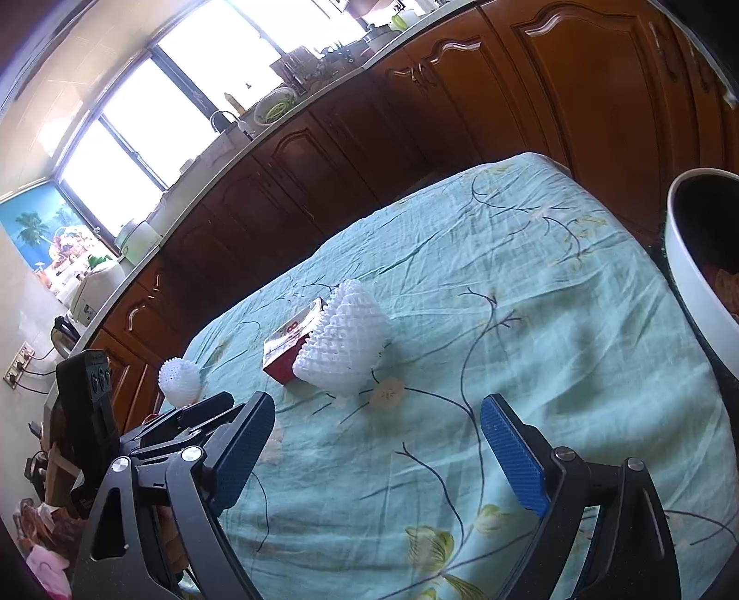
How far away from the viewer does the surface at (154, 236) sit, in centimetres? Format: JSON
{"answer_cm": 133.0}
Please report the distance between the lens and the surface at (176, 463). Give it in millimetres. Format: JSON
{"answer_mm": 62}
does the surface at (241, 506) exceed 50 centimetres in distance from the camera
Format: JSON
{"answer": false}
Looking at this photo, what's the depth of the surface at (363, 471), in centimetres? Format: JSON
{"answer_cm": 17.4}
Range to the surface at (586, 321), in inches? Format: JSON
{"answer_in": 5.7}
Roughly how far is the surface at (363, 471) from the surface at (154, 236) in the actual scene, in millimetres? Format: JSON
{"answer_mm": 1898}
